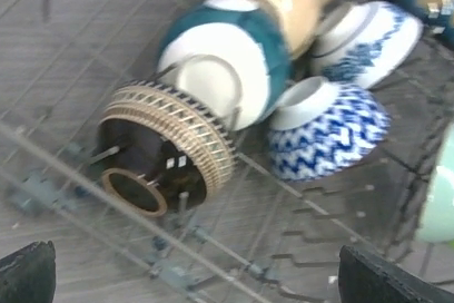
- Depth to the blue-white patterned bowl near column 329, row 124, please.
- 39.6 cm
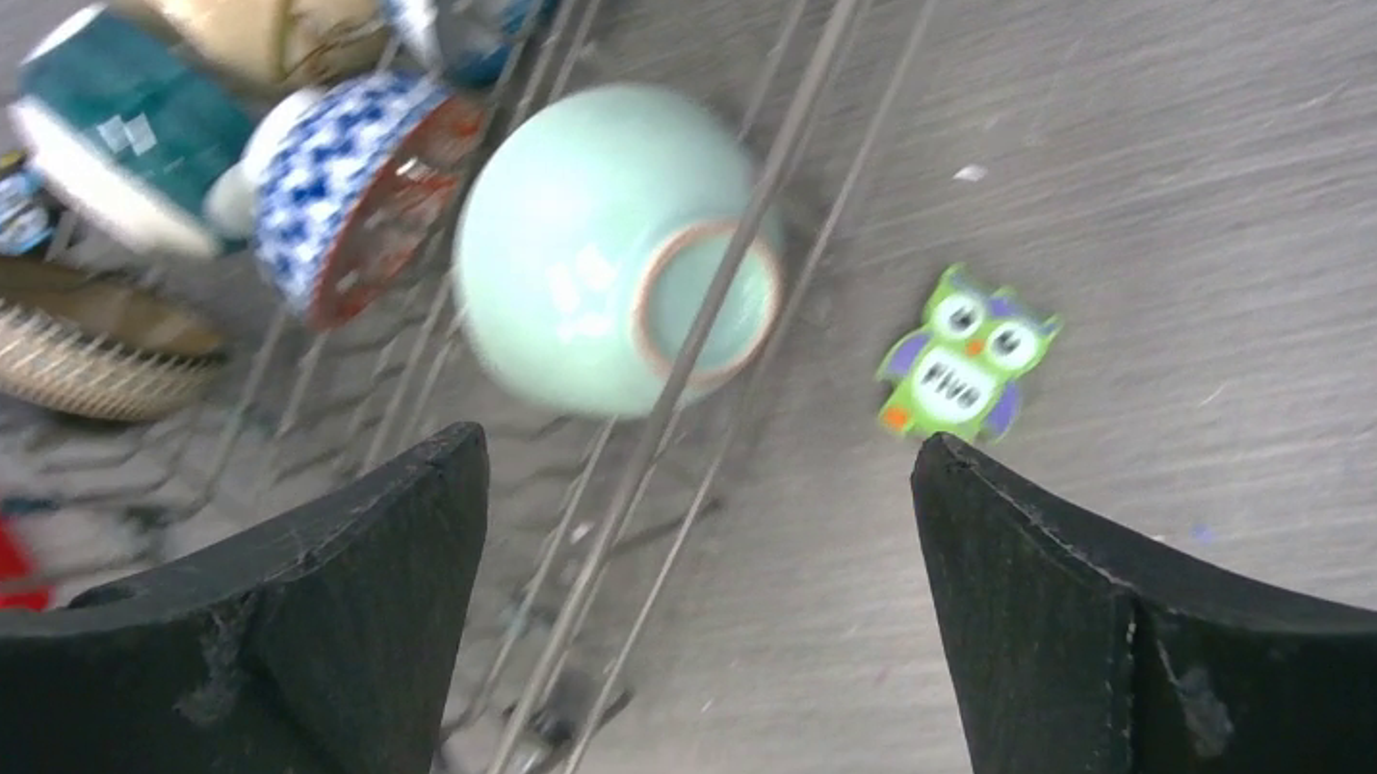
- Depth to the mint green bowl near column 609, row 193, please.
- 25.9 cm
